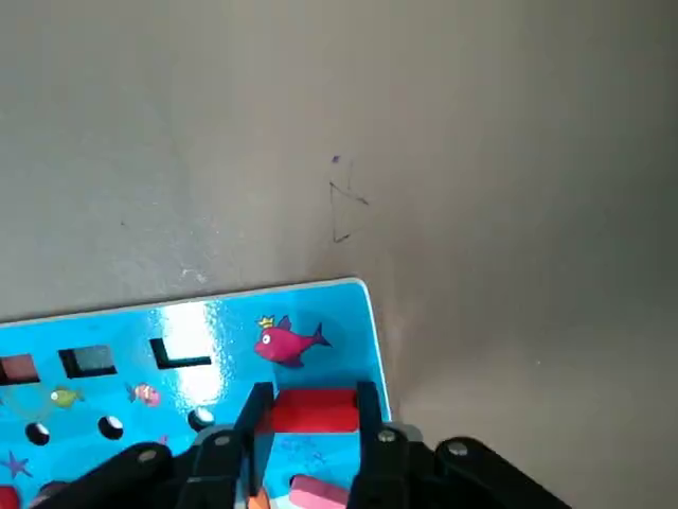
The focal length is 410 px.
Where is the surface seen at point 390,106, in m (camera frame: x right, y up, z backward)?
(0.017, 0.051, -0.140)

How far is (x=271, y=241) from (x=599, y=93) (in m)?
0.12

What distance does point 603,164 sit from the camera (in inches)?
5.30

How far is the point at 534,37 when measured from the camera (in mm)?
129

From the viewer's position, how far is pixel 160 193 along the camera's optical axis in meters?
0.16

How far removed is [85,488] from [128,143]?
4.62 inches

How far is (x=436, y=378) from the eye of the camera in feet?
0.53

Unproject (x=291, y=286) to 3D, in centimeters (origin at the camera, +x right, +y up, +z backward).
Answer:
(-1.9, -1.2, -15.8)

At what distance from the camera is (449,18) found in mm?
131

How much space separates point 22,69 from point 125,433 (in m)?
0.15

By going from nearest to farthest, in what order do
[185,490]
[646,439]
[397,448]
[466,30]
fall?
[185,490], [397,448], [466,30], [646,439]

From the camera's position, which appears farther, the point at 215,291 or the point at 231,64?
the point at 215,291

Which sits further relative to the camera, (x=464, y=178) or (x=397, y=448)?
(x=464, y=178)

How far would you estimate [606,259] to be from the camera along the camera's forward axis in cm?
14.2

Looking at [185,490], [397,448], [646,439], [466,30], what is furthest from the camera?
[646,439]

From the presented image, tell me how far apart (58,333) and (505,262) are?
7.30 inches

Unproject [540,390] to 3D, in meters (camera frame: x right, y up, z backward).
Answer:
(0.077, -0.052, -0.156)

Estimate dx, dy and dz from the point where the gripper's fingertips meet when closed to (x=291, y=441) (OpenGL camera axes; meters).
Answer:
(-0.012, -0.023, -0.015)

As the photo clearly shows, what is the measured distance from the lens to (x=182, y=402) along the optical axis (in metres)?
0.17

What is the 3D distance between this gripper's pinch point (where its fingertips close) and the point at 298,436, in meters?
0.03

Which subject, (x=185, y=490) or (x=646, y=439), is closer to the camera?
(x=185, y=490)

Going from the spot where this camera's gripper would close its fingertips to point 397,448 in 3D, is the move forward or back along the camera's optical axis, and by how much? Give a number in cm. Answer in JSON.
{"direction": "back", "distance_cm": 5.3}

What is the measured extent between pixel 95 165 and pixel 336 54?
102 mm

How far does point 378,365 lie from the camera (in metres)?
0.16

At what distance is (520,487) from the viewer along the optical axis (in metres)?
0.09

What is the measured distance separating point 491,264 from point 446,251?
0.054 feet

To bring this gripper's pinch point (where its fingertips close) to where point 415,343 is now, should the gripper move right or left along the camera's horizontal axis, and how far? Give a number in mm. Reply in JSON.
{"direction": "right", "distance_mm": 38}
